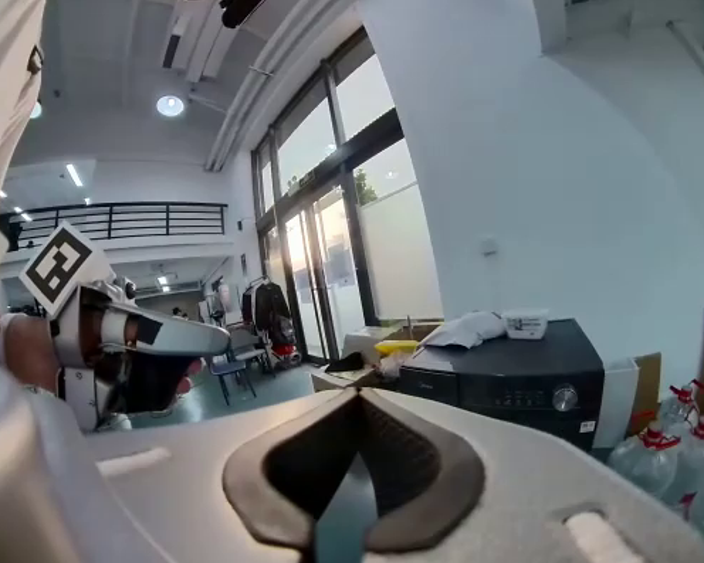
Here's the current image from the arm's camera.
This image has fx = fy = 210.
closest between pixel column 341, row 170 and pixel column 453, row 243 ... Pixel column 453, row 243
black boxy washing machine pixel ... column 518, row 377
